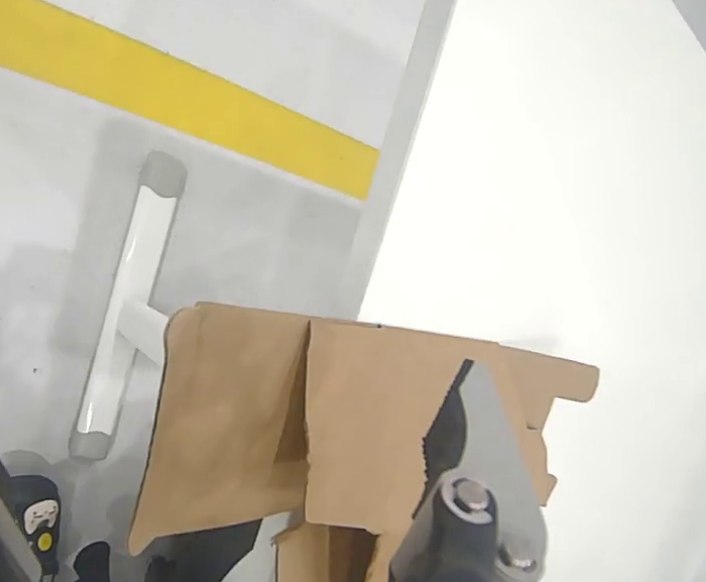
- How much distance separates the camera from the white table leg located at (131,302) (mm)? Answer in JSON.
- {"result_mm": 662}
- Give me the depth of the spot at (365,156). [mm] Answer in JSON.
- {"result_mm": 983}
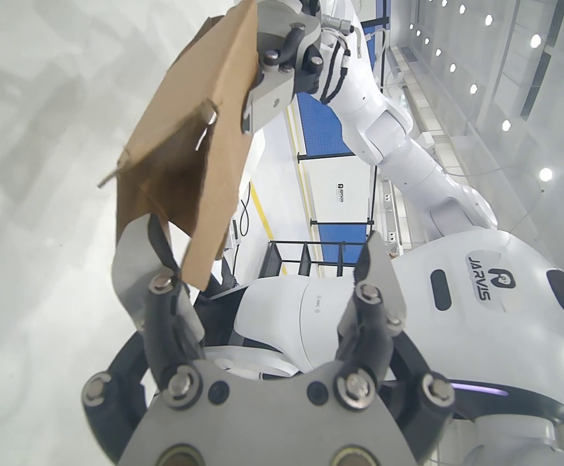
- How much distance separates the camera from the white panel located at (333,183) (mm)? Answer in JSON.
- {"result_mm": 3733}
- Give me the depth of the spot at (443,53). [mm] Answer in JSON.
- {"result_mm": 4730}
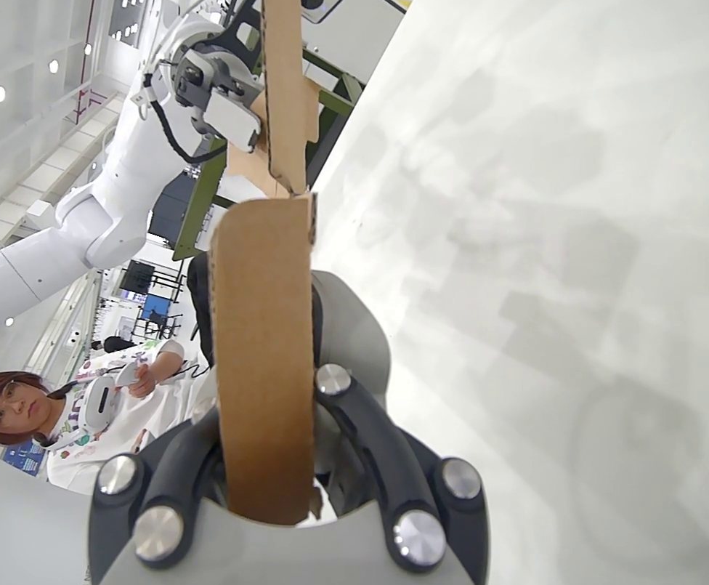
- How much distance separates the camera from the spot at (58,188) (mm)? Answer in JSON.
- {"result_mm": 4667}
- Give me the depth of the spot at (357,188). [mm] Answer in JSON.
- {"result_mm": 451}
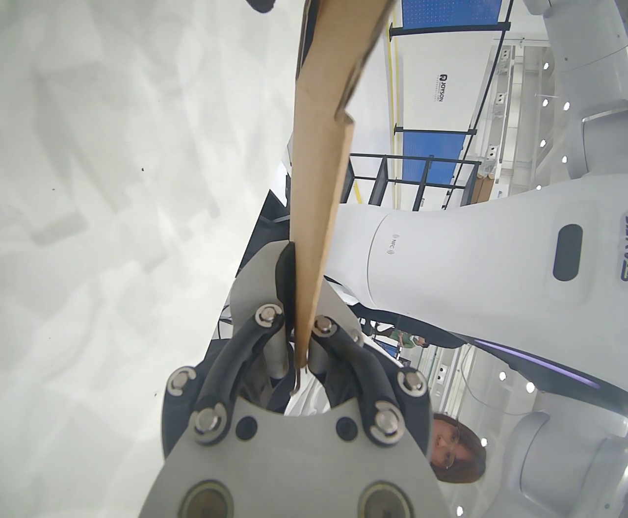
- How much distance separates the camera from the spot at (524,92) (mm)? Answer in JSON.
- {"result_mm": 3386}
- Give me the depth of the spot at (342,360). [mm] Answer in JSON.
- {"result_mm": 77}
